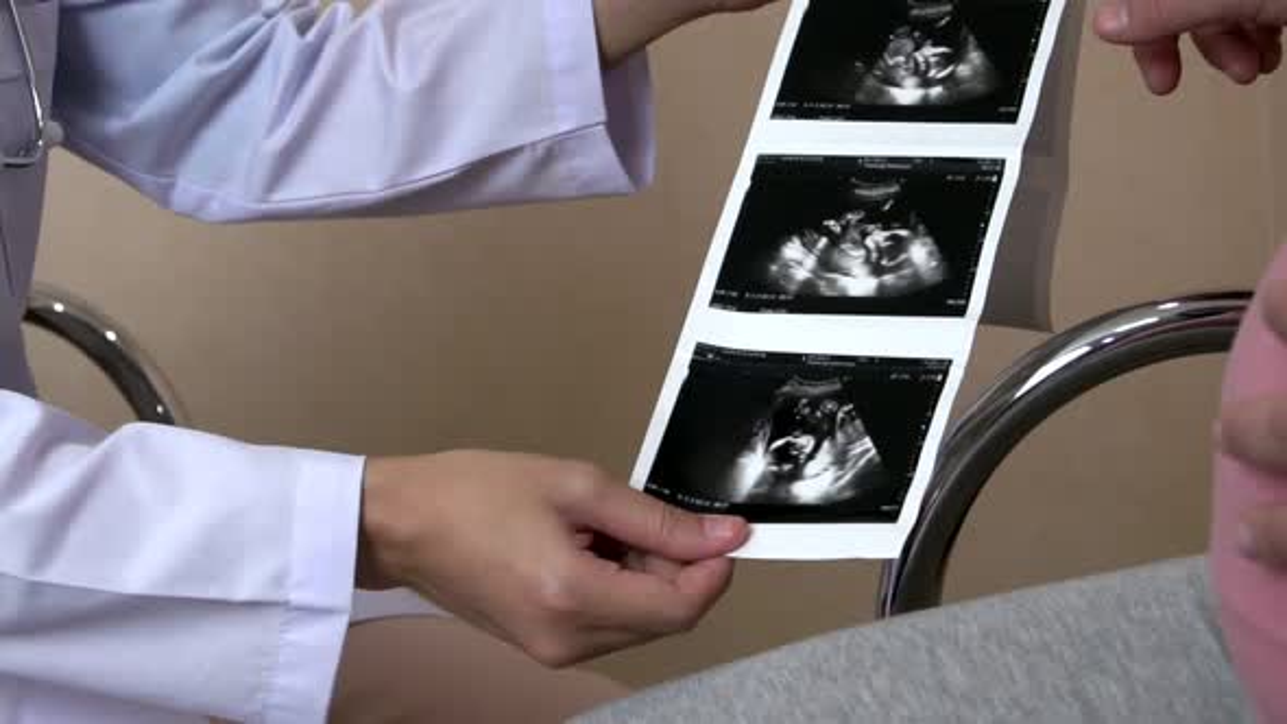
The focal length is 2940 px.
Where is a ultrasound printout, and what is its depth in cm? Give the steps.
Position in the image: (797, 435)
Opposite edges: (659, 450), (930, 421)
Size in the image = √((930 - 659)² + (450 - 421)²) = 273 px
Real size ≈ 10.2 cm
Depth = focal length · real size / size in the image = 2940 · 10.2 / 273 = 109.8 cm
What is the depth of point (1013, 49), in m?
1.200
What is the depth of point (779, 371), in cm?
112.1
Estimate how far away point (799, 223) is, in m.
1.168
